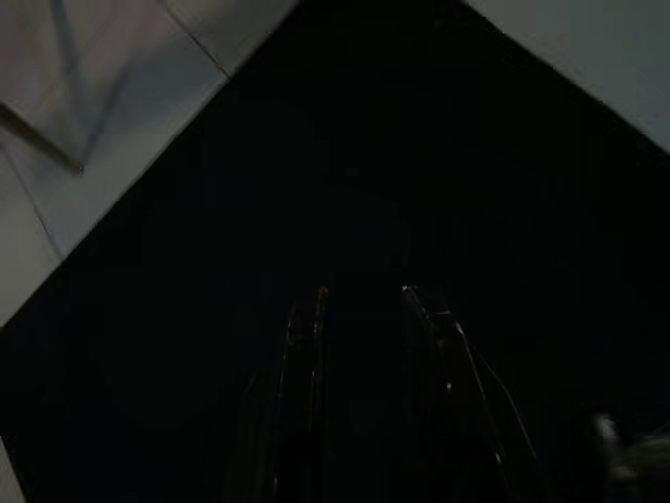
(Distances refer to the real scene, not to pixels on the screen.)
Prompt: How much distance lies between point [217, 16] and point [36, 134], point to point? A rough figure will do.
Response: ~39 centimeters.

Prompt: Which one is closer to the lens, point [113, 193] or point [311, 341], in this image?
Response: Point [311, 341].

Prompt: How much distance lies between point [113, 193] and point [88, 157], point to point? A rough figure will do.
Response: ~11 centimeters.

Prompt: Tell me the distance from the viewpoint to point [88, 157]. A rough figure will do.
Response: ~82 centimeters.

